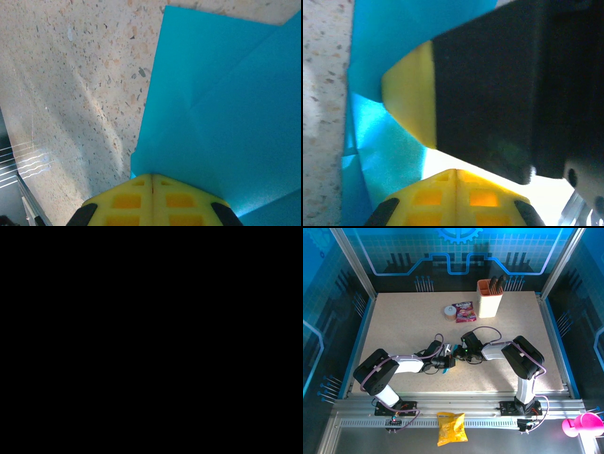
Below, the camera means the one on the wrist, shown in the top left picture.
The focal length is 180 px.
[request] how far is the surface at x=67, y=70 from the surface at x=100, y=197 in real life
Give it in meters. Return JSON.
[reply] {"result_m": 0.104}
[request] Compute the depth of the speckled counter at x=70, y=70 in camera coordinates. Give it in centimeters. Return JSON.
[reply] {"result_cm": 13.3}
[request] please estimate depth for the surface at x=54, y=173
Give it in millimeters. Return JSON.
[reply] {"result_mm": 234}
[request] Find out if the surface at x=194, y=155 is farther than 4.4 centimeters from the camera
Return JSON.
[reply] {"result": true}
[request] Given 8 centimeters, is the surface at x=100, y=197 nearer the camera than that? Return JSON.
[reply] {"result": true}
